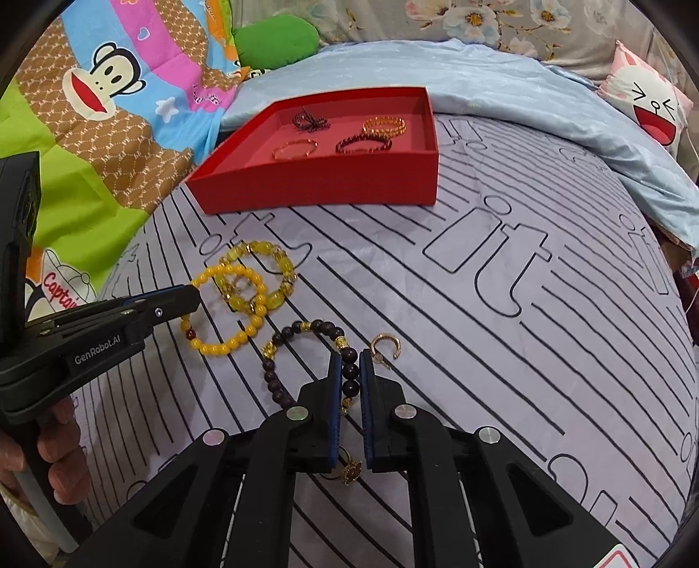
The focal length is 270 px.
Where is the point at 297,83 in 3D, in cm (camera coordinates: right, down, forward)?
(-11.3, -44.7, 43.8)

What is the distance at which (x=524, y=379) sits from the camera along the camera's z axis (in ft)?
0.413

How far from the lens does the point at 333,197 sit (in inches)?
8.64

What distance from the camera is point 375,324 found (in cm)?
16.2

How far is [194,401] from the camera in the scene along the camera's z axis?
150 millimetres

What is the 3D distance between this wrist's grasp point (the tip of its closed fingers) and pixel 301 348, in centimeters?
4.5

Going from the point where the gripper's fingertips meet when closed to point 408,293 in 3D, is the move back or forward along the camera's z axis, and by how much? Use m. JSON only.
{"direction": "forward", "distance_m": 0.041}

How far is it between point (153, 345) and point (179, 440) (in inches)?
3.43

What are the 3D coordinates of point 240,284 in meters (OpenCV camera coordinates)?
(-0.086, -0.007, 0.198)

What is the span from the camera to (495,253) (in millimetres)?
175

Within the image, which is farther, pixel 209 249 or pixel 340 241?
pixel 209 249

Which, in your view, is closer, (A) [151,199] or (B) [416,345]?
(B) [416,345]

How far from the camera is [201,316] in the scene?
7.41 inches

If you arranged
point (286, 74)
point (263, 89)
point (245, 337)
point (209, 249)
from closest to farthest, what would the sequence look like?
point (245, 337) → point (209, 249) → point (263, 89) → point (286, 74)

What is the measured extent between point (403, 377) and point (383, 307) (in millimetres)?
47

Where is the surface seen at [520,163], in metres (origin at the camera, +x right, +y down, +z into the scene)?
(0.191, -0.147, 0.235)

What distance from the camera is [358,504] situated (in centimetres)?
10.7

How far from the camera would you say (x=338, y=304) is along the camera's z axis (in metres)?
0.174

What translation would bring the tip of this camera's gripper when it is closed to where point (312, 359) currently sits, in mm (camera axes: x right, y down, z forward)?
(-24, 2, 27)

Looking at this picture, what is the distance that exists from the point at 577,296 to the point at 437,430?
16.0cm

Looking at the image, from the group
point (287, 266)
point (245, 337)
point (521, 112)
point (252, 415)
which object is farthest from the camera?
point (521, 112)

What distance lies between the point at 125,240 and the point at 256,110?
30.8 centimetres

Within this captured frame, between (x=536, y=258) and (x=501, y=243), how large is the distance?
0.099 feet

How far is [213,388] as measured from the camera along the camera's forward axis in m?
0.154

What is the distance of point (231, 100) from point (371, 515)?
0.691 metres

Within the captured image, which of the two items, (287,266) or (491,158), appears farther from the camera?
(491,158)

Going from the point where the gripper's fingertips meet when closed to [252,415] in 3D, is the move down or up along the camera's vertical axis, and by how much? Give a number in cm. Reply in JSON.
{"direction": "down", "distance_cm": 3.5}
